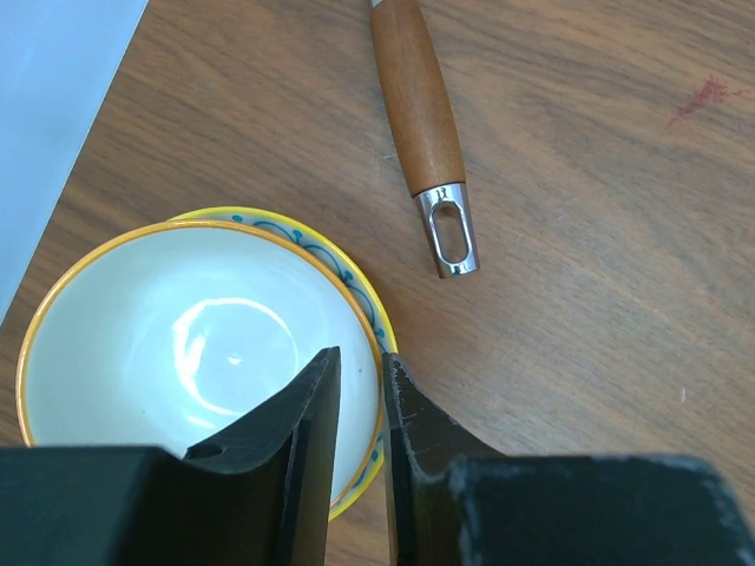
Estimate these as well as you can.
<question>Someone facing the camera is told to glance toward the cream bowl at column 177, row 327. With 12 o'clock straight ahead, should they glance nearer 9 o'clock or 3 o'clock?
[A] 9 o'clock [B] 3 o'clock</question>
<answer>[B]</answer>
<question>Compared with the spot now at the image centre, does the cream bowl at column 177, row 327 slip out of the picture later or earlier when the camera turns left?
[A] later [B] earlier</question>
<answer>[A]</answer>
